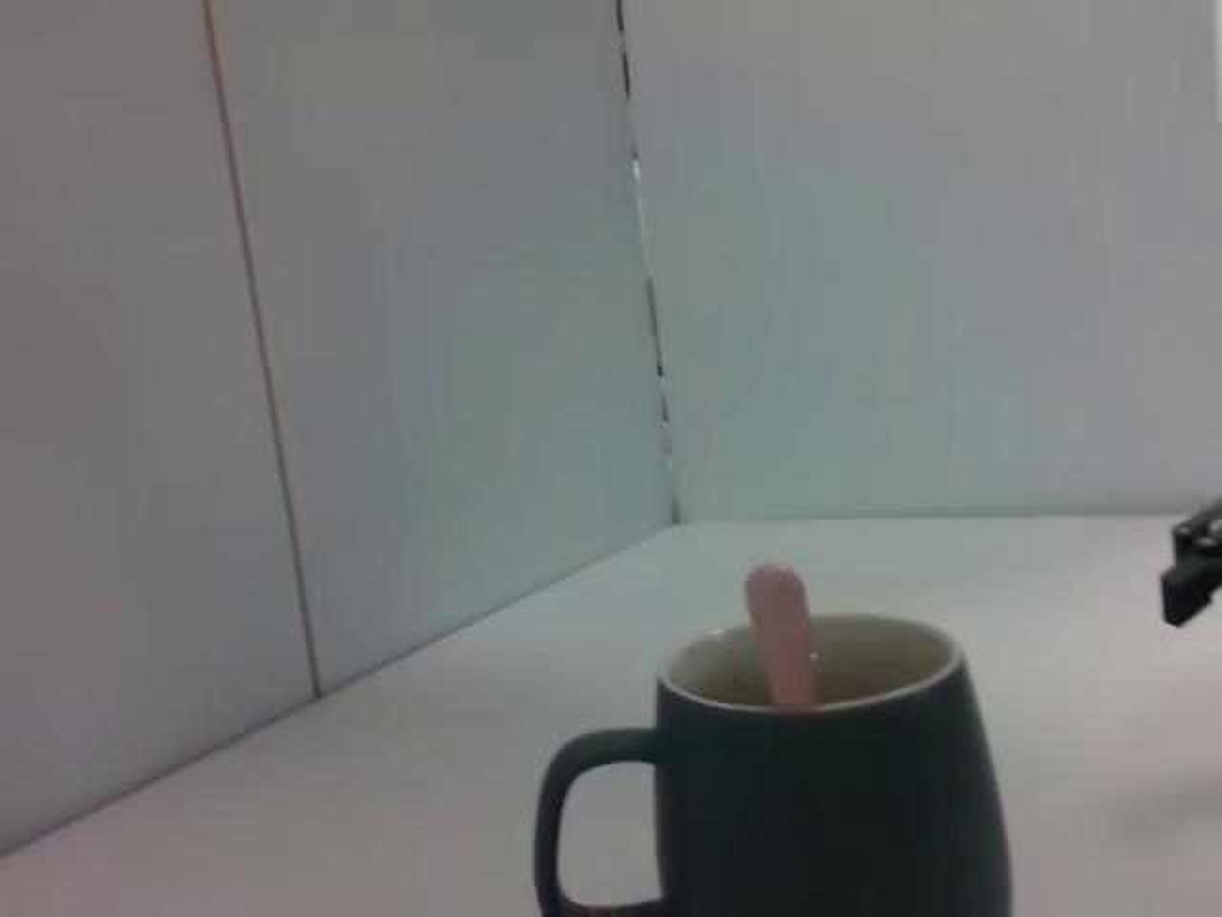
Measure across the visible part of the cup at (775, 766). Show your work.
True span ≈ 11.2 cm
Endpoints: (550, 766), (991, 766)
Span in the image = 991 - 550 = 441 px
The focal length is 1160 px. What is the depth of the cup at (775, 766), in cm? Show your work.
Depth = focal length × true span / span in the image = 1160 × 11.2 / 441 = 29.5 cm
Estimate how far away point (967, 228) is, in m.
0.78
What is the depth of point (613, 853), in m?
0.40
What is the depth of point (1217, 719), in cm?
44.3
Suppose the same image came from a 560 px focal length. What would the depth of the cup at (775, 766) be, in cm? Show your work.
Depth = focal length × true span / span in the image = 560 × 11.2 / 441 = 14.2 cm
